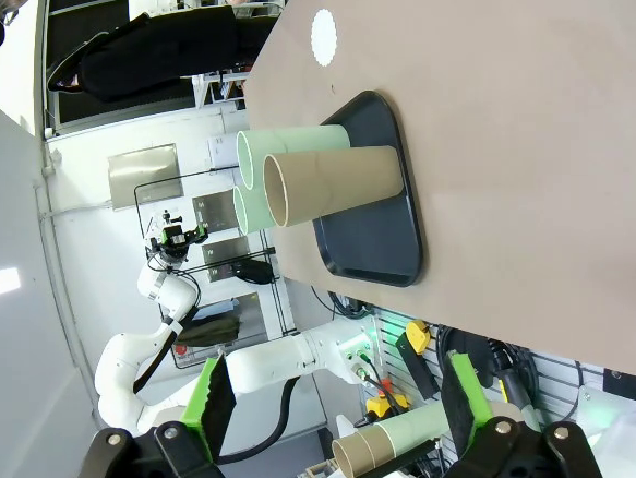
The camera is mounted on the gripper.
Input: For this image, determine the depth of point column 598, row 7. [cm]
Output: Point column 598, row 7 sits 19.4 centimetres from the camera.
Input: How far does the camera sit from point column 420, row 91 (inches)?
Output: The camera is separated from point column 420, row 91 by 16.2 inches.
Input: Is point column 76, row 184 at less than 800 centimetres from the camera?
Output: yes
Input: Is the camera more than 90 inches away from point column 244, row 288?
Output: yes
